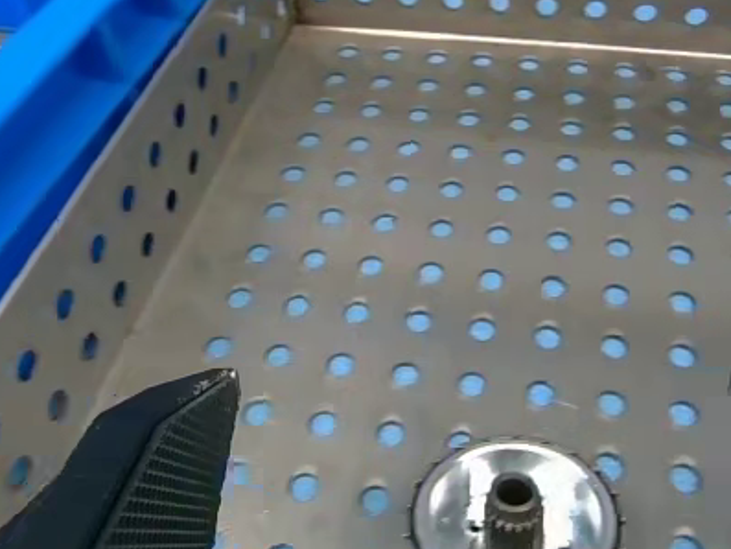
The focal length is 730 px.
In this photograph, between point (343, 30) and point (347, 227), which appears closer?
point (347, 227)

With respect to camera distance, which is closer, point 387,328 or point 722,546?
point 722,546

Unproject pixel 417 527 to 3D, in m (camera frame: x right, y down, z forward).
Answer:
(0.011, 0.055, 0.156)

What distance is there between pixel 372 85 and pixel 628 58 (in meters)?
0.10

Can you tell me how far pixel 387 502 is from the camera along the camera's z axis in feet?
0.59

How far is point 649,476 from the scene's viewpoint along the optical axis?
0.18 meters

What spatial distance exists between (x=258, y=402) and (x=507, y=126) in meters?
0.14

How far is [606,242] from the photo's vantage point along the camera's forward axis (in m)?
0.23

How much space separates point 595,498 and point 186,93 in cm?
17.1

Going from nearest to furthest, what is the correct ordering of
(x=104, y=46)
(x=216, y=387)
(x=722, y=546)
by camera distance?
(x=216, y=387)
(x=722, y=546)
(x=104, y=46)

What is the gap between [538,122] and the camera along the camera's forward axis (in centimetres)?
26.5

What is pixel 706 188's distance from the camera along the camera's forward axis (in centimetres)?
23.6

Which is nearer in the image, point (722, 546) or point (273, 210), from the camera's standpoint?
point (722, 546)

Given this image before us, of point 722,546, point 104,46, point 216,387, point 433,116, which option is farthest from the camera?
point 433,116

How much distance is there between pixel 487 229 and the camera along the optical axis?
234 millimetres

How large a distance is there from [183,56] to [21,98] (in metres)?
0.06

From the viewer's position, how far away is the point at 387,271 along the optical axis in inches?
8.92

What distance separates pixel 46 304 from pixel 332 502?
8.5 centimetres

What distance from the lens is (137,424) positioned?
79 millimetres

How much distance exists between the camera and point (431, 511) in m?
0.16

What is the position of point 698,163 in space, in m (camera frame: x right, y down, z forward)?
(0.114, -0.038, 0.244)

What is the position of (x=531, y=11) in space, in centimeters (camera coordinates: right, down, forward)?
(6.5, -10.2, 28.5)

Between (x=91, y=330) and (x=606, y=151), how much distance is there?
176mm
